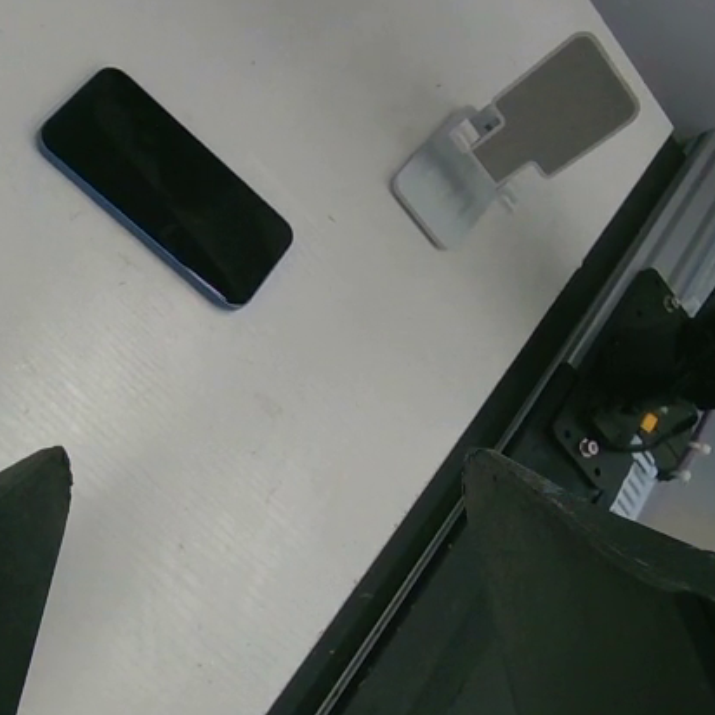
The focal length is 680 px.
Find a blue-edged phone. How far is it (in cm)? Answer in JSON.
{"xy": [165, 184], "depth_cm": 38.5}
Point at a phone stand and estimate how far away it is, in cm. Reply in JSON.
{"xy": [511, 134], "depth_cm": 43.8}
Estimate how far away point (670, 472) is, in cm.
55.6
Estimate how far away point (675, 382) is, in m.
0.470
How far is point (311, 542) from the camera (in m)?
0.405
